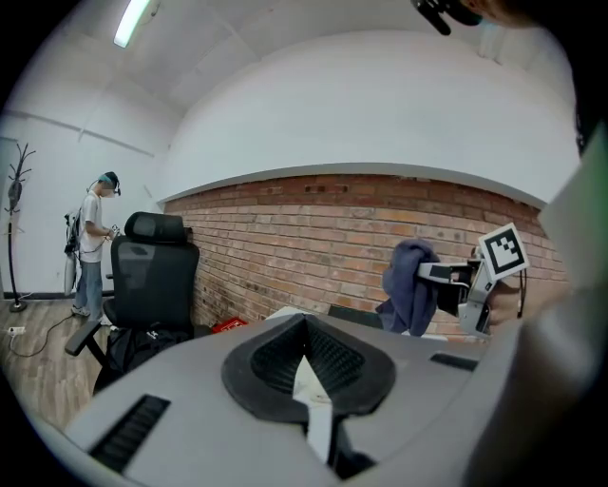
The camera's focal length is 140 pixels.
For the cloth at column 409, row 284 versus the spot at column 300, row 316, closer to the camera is the spot at column 300, row 316.
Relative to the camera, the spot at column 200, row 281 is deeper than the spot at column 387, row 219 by 50.2 cm.
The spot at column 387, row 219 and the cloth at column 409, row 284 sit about 44.7 cm from each other.
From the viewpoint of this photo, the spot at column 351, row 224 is 64.0 cm away.
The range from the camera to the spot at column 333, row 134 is 54.4 cm.
